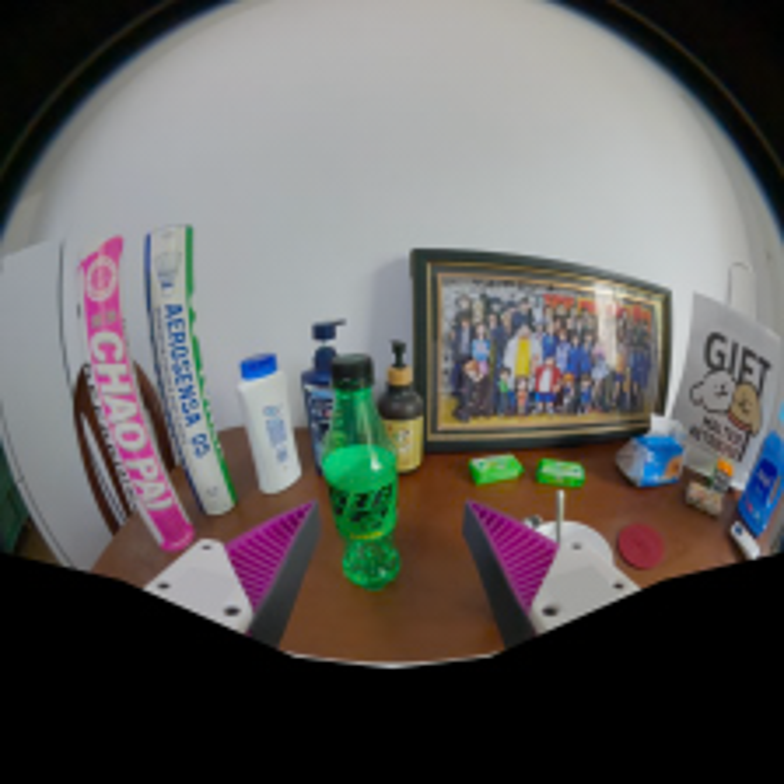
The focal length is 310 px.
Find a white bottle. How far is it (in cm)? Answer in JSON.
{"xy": [271, 421], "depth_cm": 40.4}
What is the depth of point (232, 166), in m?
0.447
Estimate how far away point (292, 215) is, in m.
0.494
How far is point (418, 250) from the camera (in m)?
0.457
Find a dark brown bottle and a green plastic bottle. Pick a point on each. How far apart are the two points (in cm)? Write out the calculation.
Dark brown bottle: at (400, 414), depth ≈ 44.4 cm
Green plastic bottle: at (362, 484), depth ≈ 22.2 cm
Difference in the image plane ≈ 5.0 cm
Depth difference = 44.4 - 22.2 = 22.2 cm
Straight-line distance = sqrt(difference in the image plane^2 + depth difference^2) = sqrt(5.0^2 + 22.2^2) = 22.8 cm
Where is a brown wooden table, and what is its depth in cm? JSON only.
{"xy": [421, 603], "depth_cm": 26.3}
